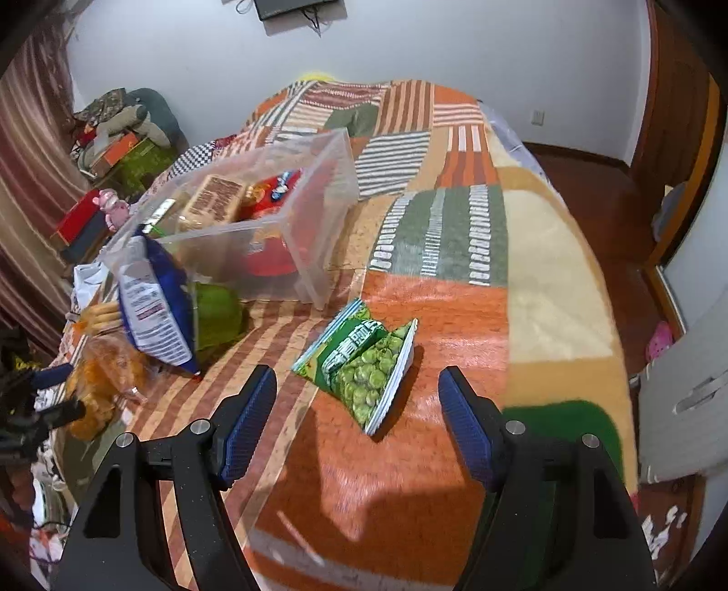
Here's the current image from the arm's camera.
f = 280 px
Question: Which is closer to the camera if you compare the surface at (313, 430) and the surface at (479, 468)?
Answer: The surface at (479, 468).

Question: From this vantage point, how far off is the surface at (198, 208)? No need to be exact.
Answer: 17 centimeters.

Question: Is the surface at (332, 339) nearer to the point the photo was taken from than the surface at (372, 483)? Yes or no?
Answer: No.

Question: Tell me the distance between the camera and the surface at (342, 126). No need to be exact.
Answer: 49 centimeters.

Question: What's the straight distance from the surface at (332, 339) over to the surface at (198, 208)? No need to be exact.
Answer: 13 centimeters.

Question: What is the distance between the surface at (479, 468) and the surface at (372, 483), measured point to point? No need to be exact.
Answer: 6 centimeters.

